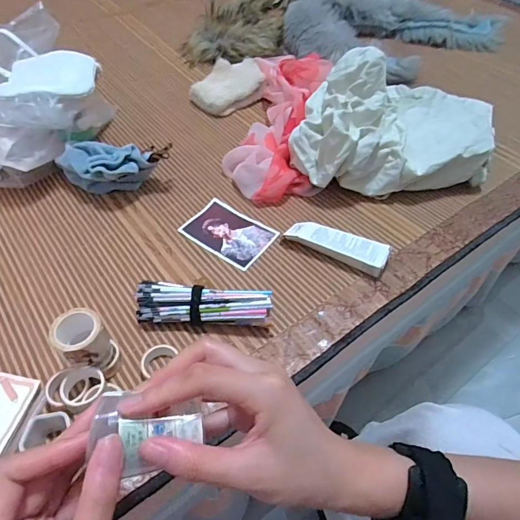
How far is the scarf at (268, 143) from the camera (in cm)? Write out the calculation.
Edges: (281, 56), (268, 204)
Actual size ≈ 23.0 cm
Apparent size = √((281 − 268)² + (204 − 56)²) = 149 px
Focal length ≈ 420 px
Depth = focal length × actual size / apparent size = 420 × 23.0 / 149 = 64.8 cm
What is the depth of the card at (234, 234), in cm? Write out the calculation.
Edges: (196, 214), (262, 254)
Actual size ≈ 9.7 cm
Apparent size = √((262 − 196)² + (254 − 214)²) = 77 px
Depth = focal length × actual size / apparent size = 420 × 9.7 / 77 = 52.9 cm
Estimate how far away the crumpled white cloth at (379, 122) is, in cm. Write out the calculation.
Edges: (290, 134), (494, 134)
Actual size ≈ 28.1 cm
Apparent size = 494 − 290 = 204 px
Depth = focal length × actual size / apparent size = 420 × 28.1 / 204 = 57.9 cm
